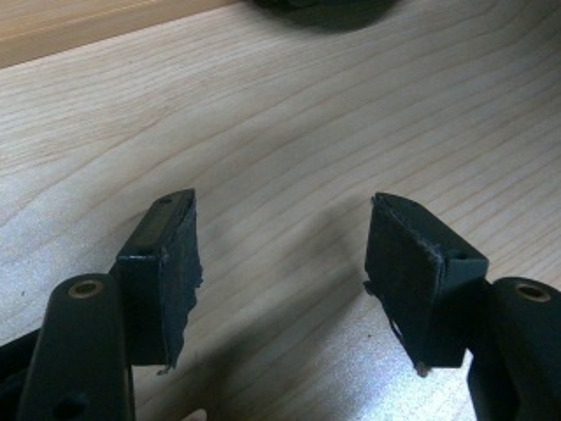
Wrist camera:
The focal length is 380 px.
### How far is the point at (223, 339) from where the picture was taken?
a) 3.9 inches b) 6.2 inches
a) 3.9 inches

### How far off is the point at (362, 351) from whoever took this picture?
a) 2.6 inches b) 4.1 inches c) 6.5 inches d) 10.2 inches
b) 4.1 inches

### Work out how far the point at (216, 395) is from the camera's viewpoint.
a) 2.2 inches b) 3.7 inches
b) 3.7 inches

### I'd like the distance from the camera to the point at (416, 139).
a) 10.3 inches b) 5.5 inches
b) 5.5 inches

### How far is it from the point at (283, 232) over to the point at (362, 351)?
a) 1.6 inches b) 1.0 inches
a) 1.6 inches

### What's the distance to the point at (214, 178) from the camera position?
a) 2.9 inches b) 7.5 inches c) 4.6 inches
c) 4.6 inches

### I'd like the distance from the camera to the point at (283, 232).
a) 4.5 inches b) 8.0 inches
a) 4.5 inches

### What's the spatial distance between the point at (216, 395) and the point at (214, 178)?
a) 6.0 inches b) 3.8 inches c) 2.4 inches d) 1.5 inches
c) 2.4 inches

